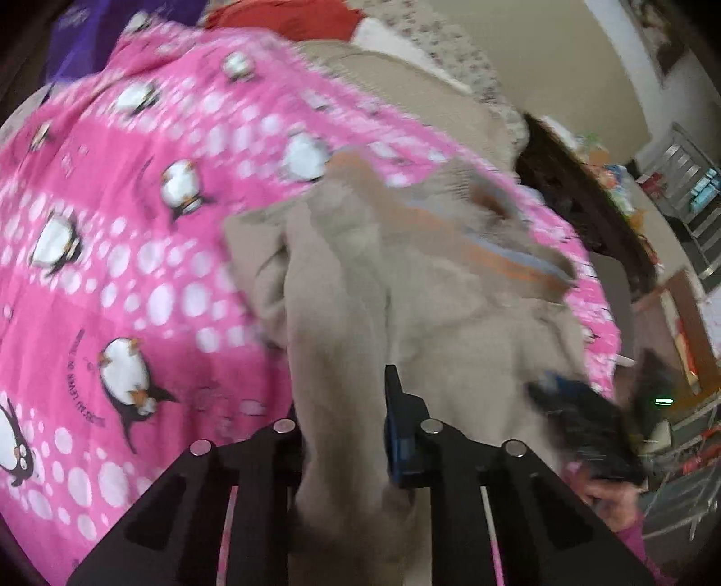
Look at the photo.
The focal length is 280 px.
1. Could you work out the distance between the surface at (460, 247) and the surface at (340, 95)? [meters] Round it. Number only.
0.29
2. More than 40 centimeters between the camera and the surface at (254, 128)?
No.
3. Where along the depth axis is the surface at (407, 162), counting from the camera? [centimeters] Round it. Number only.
28
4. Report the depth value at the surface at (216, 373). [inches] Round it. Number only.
5
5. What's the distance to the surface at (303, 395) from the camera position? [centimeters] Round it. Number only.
9
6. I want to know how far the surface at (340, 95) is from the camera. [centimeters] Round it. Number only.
31
